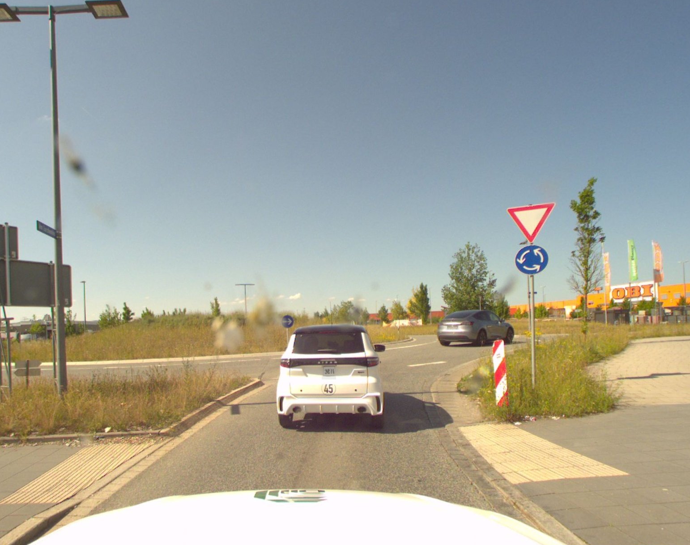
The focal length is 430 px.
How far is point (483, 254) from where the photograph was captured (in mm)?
58709

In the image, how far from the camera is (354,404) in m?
5.86

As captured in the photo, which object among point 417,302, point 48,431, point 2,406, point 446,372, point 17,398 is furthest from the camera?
point 417,302

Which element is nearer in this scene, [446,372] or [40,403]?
[40,403]

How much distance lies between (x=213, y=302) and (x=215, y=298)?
2.04 ft

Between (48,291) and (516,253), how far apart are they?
9.51 meters

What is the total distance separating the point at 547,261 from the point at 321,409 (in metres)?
5.68

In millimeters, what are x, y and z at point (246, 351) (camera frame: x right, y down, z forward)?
(-4281, 3294, 17771)

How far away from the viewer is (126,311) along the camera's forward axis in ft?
221

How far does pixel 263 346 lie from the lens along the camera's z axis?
748 inches

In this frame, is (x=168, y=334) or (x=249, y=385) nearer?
(x=249, y=385)

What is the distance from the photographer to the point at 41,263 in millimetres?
8101

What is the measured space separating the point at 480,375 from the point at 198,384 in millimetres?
5477

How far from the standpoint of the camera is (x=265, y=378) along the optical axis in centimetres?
1057

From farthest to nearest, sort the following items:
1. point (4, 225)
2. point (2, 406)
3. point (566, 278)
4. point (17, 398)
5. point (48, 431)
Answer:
point (566, 278)
point (4, 225)
point (17, 398)
point (2, 406)
point (48, 431)

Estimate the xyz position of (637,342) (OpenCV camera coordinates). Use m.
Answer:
(11.74, 2.96, 19.48)

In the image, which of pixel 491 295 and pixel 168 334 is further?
pixel 491 295

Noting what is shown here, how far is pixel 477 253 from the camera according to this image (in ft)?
192

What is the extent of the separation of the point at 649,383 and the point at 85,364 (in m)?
17.6

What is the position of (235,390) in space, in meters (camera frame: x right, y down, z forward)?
(-2.28, 2.39, 8.42)

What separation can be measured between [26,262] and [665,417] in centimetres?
1084

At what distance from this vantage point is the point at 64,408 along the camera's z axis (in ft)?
19.5

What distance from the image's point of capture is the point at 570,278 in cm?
1905
